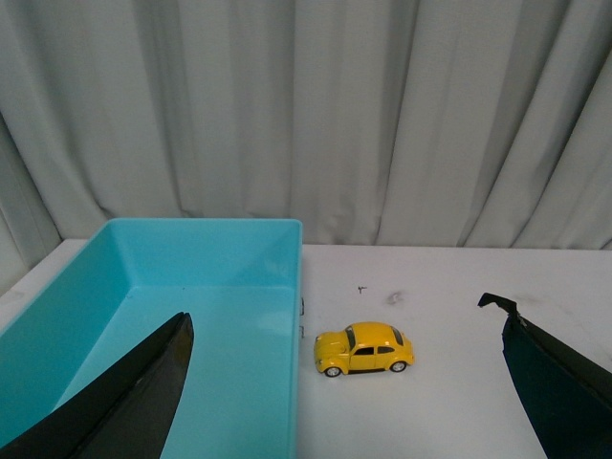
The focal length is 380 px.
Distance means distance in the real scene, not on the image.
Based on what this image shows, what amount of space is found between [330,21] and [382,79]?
0.090m

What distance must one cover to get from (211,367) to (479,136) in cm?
42.5

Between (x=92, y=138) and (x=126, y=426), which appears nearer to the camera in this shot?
(x=126, y=426)

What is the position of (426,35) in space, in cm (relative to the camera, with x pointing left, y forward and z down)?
(-13.3, 41.7, -22.0)

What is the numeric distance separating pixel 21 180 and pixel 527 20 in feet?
2.209

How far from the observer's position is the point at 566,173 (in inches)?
20.20

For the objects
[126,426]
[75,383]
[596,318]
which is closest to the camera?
[126,426]

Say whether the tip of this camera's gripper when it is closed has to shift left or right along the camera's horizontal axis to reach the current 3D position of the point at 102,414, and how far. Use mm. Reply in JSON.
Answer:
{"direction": "left", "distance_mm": 44}

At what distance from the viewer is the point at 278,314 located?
0.469 meters

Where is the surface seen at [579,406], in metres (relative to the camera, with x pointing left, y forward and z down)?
(-0.054, 0.075, 0.034)

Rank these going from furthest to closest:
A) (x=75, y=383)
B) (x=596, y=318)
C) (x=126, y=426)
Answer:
(x=596, y=318) > (x=75, y=383) > (x=126, y=426)

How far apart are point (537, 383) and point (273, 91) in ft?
1.482

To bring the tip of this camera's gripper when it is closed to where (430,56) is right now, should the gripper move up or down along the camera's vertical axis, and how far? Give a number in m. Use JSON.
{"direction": "up", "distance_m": 0.223}

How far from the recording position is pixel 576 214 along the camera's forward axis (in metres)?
0.558

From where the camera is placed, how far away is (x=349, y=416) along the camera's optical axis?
35.9 centimetres

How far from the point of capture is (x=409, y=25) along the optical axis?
433mm

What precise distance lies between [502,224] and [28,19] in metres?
0.667

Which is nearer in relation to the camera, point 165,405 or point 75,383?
point 165,405

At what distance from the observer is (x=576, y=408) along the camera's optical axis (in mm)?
75

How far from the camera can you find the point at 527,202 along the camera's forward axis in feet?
1.809

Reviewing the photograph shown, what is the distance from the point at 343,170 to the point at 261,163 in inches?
4.47

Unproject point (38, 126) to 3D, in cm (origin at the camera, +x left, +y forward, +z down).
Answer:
(34.2, 48.4, -13.9)

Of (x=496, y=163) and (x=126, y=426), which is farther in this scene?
(x=496, y=163)

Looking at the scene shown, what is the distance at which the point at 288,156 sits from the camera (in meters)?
0.523

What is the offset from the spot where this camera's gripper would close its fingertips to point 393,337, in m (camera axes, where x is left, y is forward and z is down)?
(-0.082, 0.292, 0.084)

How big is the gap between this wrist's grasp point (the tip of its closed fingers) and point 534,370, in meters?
0.047

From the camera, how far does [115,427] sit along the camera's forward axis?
67 millimetres
